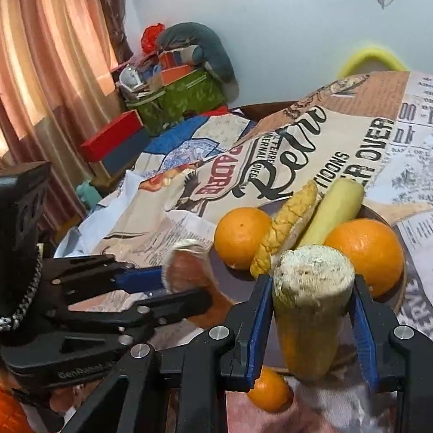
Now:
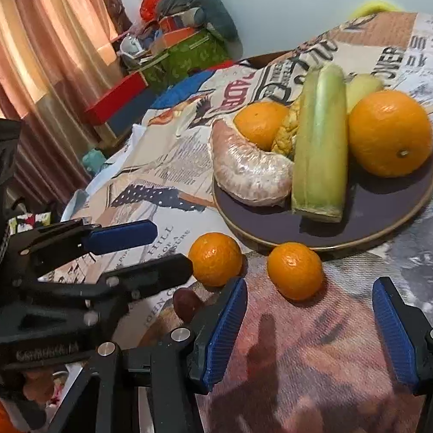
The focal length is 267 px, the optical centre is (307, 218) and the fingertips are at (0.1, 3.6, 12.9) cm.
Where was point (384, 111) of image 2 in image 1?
[355, 251]
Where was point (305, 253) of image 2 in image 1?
[272, 379]
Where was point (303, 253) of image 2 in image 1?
[271, 380]
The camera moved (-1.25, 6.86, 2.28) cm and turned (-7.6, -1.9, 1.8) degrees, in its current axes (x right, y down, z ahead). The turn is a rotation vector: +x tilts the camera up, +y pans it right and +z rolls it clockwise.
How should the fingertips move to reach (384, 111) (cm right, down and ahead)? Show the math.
Same point in image 1: (355, 251)
Lens distortion: too large to triangulate
Estimated depth ≈ 16.3 cm
Right of the camera ≈ 5.1 cm
Down from the camera ≈ -7.2 cm
From the fingertips = (right, down, depth) - fingertips = (5.1, -7.2, 16.3) - (0.1, 3.6, 12.9) = (5.0, -10.8, 3.4) cm
Is that point where the fingertips would close? no
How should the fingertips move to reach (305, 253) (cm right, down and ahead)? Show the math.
Same point in image 1: (272, 379)
Lens distortion: too large to triangulate
Estimated depth ≈ 14.5 cm
Right of the camera = (x - centre x) × depth / focal length = (305 - 307) × 14.5 / 267 = -0.1 cm
Down from the camera = (y - centre y) × depth / focal length = (253 - 218) × 14.5 / 267 = 1.9 cm
From the fingertips = (right, down, depth) - fingertips = (-0.1, 1.9, 14.5) - (0.1, 3.6, 12.9) = (-0.2, -1.7, 1.6) cm
Is that point where the fingertips would close? no
